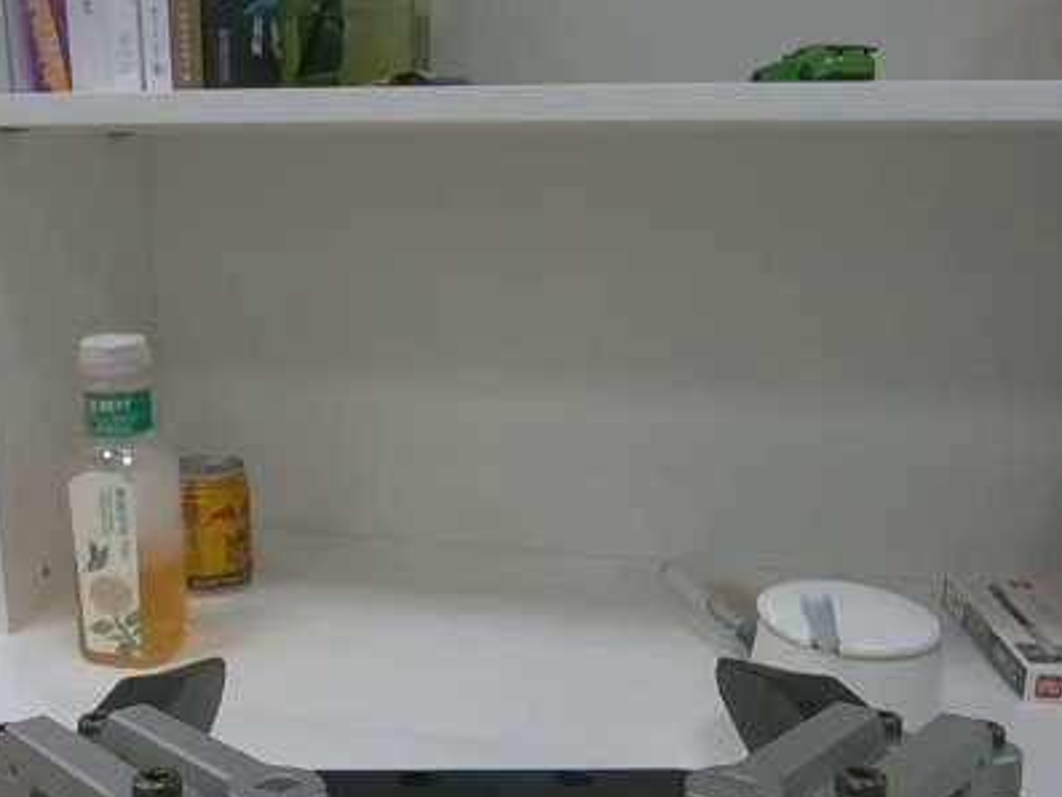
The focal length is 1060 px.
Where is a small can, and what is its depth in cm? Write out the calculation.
Pixel: (215, 477)
Edges: (213, 456), (222, 590)
Size in pixels = sqrt((222 - 213)^2 + (590 - 456)^2) = 134 px
Real size: about 9.8 cm
Depth = focal length * real size / size in pixels = 1060 * 9.8 / 134 = 77.5 cm
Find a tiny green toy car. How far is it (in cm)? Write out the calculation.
Pixel: (822, 62)
Edges: (774, 62), (876, 62)
Size in pixels = 876 - 774 = 102 px
Real size: about 5.3 cm
Depth = focal length * real size / size in pixels = 1060 * 5.3 / 102 = 55.1 cm
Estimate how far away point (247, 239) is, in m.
0.848
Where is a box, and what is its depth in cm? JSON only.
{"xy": [1041, 651], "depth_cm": 62.7}
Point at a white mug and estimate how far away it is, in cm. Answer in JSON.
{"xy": [857, 635], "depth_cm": 48.3}
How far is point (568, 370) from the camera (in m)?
0.816
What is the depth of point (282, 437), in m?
0.885
